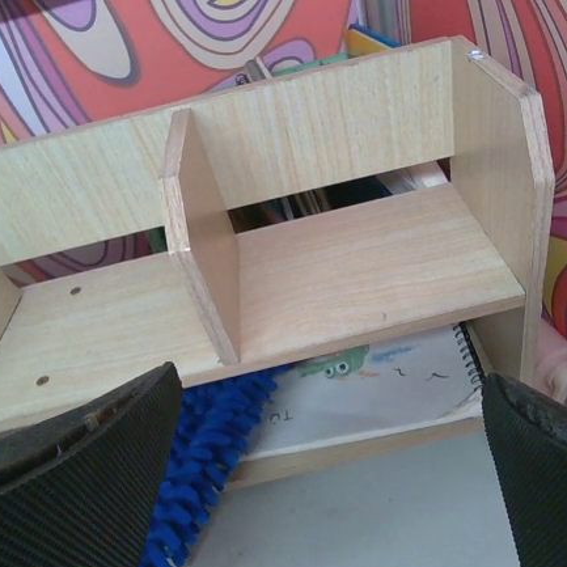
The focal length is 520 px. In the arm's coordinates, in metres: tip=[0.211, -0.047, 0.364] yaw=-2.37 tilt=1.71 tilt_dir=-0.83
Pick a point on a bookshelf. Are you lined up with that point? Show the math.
Bookshelf: at (225, 304)
Spot straight below the gripper: (380, 548)
Error right in the picture ≈ -0.082 m
Error up in the picture ≈ 0.140 m
Picture right, in the arm's axes = (cos(yaw), sin(yaw)) = (cos(-2.37), sin(-2.37)) = (-0.717, -0.697)
Picture up, in the arm's axes = (-sin(yaw), cos(yaw)) = (0.697, -0.717)
Move = error right · picture right + error up · picture up = -0.082 · (-0.717, -0.697) + 0.140 · (0.697, -0.717) = (0.156, -0.043) m
New position = tip + move = (0.211, -0.047) + (0.156, -0.043) = (0.367, -0.090) m
Length of the move = √(0.156² + (-0.043)²) = 0.162 m
Lined up (within 0.02 m)? 0.162 ≥ 0.02, so no
